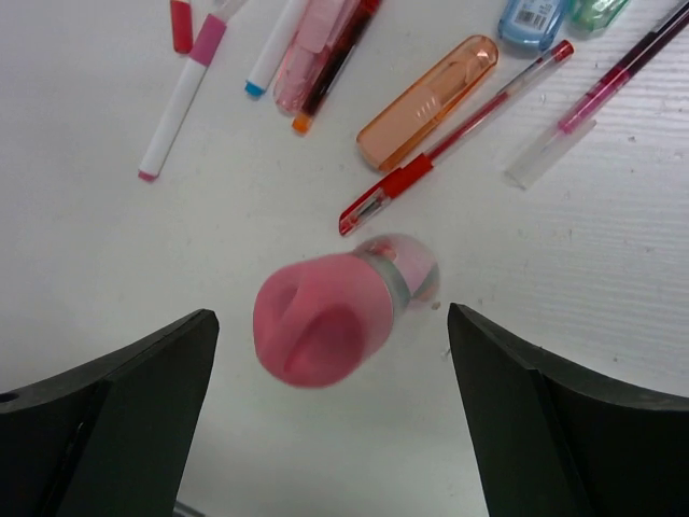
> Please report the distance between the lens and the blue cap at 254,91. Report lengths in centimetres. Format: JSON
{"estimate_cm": 26.3}
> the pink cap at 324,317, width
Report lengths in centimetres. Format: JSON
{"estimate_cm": 4.8}
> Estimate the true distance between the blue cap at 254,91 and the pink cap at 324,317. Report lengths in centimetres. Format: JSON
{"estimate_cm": 19.0}
